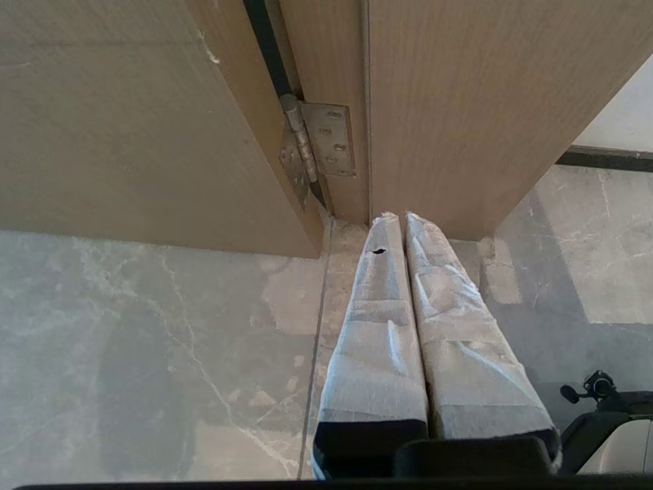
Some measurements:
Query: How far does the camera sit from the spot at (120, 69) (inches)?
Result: 10.8 in
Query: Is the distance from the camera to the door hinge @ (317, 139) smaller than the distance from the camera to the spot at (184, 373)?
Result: Yes
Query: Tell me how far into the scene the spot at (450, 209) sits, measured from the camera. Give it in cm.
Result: 58.9 cm
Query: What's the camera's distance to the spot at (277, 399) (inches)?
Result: 25.9 in
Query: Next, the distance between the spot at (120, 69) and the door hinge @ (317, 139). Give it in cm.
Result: 22.9 cm
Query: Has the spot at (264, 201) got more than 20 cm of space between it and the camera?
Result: Yes
